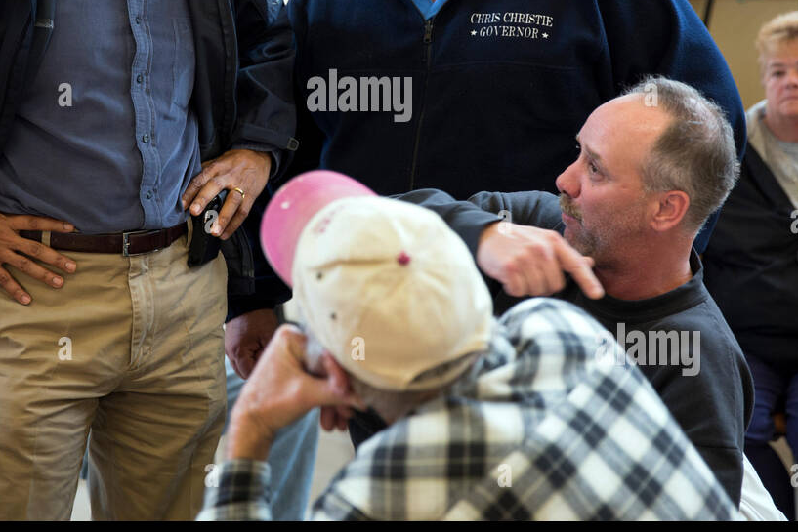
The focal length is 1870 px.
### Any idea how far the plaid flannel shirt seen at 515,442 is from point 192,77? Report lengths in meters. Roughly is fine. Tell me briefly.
Approximately 0.7 m.

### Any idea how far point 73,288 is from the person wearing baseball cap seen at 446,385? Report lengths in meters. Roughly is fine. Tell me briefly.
Approximately 0.6 m.

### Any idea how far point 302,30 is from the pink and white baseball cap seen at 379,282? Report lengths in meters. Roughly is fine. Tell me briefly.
Approximately 0.8 m.

